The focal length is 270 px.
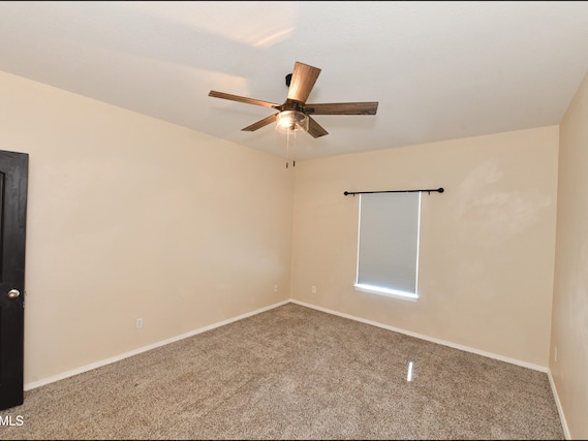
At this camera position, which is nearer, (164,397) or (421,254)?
(164,397)

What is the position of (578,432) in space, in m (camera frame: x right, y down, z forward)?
(1.72, 1.29, 1.70)

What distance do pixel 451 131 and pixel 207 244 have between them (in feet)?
10.5

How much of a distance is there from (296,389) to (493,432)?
1409mm

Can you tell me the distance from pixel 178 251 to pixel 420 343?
123 inches

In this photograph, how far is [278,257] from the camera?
446 cm

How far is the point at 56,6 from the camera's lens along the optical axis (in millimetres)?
1354

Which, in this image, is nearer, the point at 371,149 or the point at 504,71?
the point at 504,71

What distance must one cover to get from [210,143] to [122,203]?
1.29m

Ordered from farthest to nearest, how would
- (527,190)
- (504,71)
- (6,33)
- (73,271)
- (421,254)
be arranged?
(421,254) > (527,190) > (73,271) > (504,71) > (6,33)

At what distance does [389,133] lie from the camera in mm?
3178

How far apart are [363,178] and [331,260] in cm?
138

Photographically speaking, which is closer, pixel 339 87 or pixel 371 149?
pixel 339 87

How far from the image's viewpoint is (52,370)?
7.16ft

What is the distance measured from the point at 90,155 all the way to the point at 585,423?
13.2 ft

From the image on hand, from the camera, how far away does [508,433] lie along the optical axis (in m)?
1.91

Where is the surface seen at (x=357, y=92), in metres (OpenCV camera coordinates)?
(0.51, -1.04, 2.19)

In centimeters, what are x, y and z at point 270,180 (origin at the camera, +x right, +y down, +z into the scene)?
(-40, -65, 425)

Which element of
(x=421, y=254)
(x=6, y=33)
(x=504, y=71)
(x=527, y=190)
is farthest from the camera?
(x=421, y=254)

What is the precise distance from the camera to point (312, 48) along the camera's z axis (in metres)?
1.65

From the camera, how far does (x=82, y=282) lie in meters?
2.34

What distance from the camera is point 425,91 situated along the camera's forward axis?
7.13 feet

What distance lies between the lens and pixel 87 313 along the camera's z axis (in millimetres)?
2386
